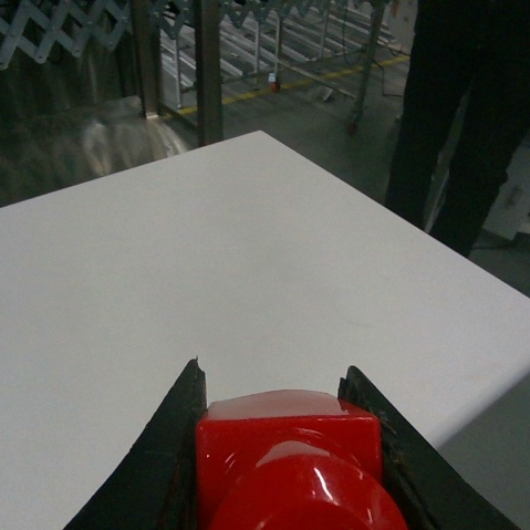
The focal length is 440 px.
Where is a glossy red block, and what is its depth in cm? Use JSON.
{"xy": [289, 459], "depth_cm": 6.4}
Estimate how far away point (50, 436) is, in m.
0.33
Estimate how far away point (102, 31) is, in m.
1.39
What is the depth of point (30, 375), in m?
0.37
